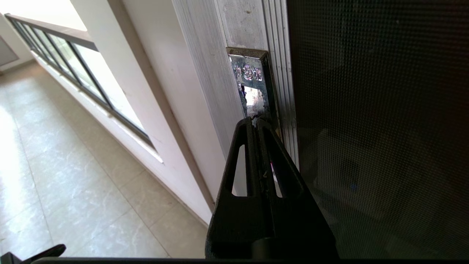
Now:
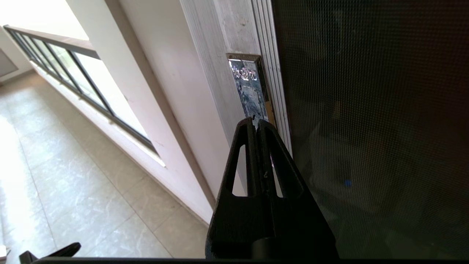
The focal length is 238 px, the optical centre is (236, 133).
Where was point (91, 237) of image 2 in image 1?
[87, 231]
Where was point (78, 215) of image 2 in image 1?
[74, 208]
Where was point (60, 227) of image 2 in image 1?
[56, 219]
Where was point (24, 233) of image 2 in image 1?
[20, 224]
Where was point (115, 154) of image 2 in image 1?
[114, 148]
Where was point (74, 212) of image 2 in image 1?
[71, 204]
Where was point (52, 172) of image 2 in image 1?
[50, 164]
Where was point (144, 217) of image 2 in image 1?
[141, 212]
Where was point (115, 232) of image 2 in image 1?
[111, 226]
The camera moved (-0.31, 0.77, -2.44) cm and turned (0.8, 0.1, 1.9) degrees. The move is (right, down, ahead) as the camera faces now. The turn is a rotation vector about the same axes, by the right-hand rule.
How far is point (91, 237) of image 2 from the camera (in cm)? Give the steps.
Same point in image 1: (87, 231)
Lens distortion: small
With the camera's turn undone = (87, 231) rotated by (-0.8, -0.1, -1.9) degrees = (89, 240)
Parallax in y = 240 − 237 = 3 px, too small to triangulate
Depth ≈ 187.0 cm
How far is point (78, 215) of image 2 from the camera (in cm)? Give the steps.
Same point in image 1: (74, 208)
Lens distortion: small
With the camera's turn undone = (74, 208) rotated by (-0.8, -0.1, -1.9) degrees = (75, 217)
Parallax in x = 75 − 78 = -3 px, too small to triangulate
Depth ≈ 206.5 cm
